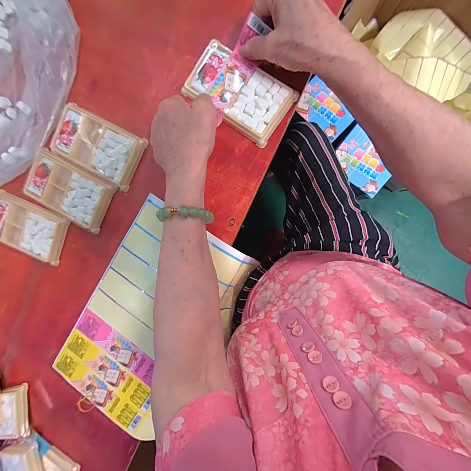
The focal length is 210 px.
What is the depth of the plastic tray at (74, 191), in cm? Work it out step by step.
Opposite edges: (30, 168), (106, 211)
Physical size ≈ 13.1 cm
Apparent size = √((106 - 30)² + (211 - 168)²) = 87 px
Depth = focal length × physical size / apparent size = 210 × 13.1 / 87 = 31.6 cm
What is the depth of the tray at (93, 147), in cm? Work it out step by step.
Opposite edges: (57, 126), (137, 166)
Physical size ≈ 13.1 cm
Apparent size = √((137 - 57)² + (166 - 126)²) = 89 px
Depth = focal length × physical size / apparent size = 210 × 13.1 / 89 = 30.9 cm
